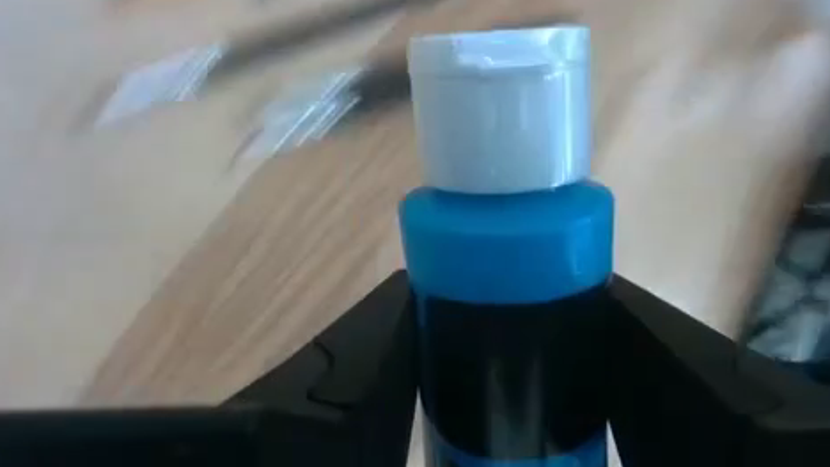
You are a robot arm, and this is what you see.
Work out how far the white cap @ x=501, y=80 is from the camera's viewpoint.
A) 7.6 centimeters
B) 2.0 centimeters
C) 3.9 centimeters
D) 1.0 centimeters
A) 7.6 centimeters
How much is the width of the white cap @ x=501, y=80?
A) 0.6 centimeters
B) 1.2 centimeters
C) 2.6 centimeters
C) 2.6 centimeters
distance from camera to the bottle @ x=508, y=217?
A) 15.0 centimeters
B) 4.2 centimeters
C) 8.0 centimeters
C) 8.0 centimeters
